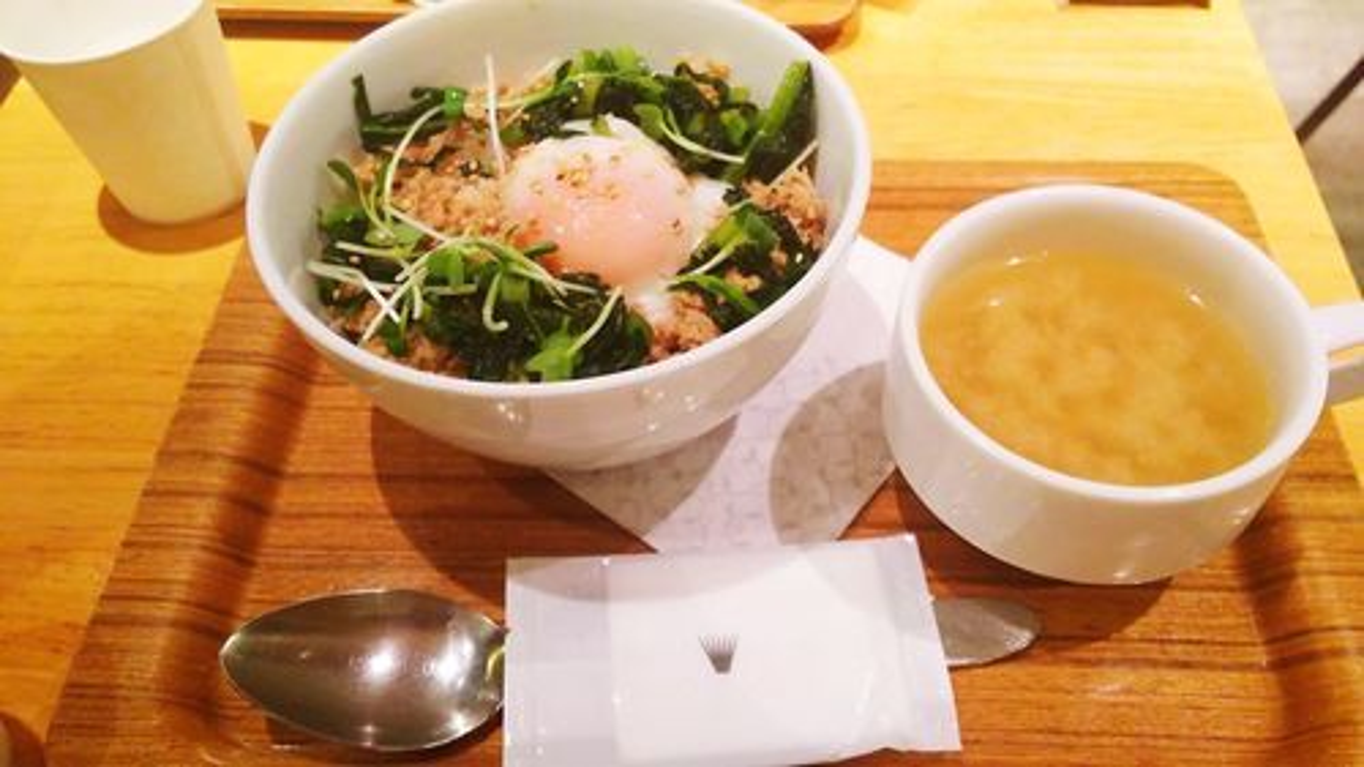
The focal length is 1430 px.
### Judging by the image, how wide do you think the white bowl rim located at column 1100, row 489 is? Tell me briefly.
Roughly 9.3 cm.

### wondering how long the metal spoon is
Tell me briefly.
Maybe 19.0 cm.

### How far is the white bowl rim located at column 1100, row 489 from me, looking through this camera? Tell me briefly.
It's roughly 30.8 cm from the lens.

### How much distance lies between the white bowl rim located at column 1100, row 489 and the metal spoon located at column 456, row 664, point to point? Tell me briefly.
Roughly 15.2 cm.

